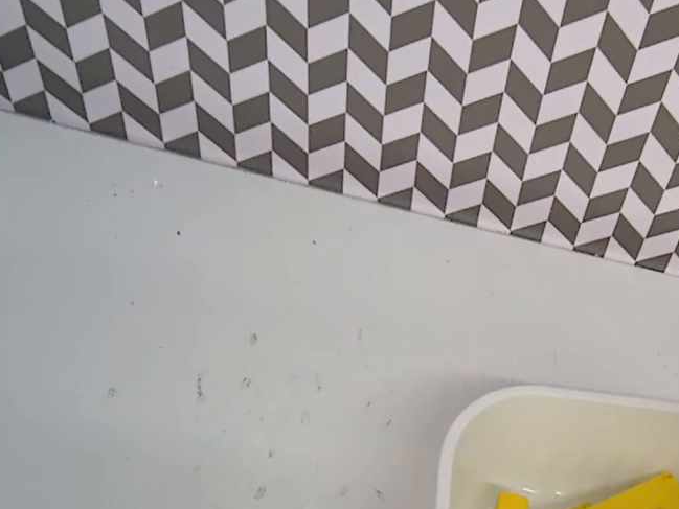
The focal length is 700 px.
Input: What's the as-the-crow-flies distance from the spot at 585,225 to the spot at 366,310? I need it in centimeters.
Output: 19.2 cm
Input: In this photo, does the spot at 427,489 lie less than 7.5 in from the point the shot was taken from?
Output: no
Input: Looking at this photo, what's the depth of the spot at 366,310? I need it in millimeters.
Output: 444 mm
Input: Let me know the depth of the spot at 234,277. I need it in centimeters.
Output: 45.3 cm
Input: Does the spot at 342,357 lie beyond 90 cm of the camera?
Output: no
